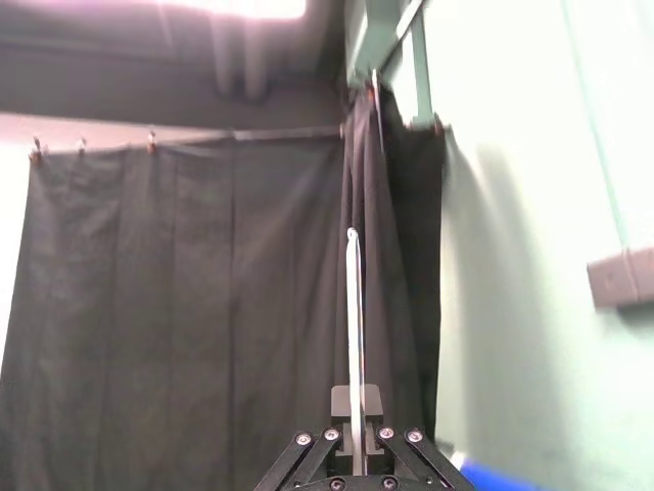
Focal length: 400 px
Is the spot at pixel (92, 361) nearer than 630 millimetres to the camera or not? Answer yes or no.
No
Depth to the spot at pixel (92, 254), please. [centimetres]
128.5 centimetres
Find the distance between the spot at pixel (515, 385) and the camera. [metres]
0.983 metres
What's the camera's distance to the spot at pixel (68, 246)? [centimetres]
129.6 centimetres
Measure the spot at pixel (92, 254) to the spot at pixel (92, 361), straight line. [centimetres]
33.9 centimetres
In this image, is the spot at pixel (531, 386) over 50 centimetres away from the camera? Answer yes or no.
Yes
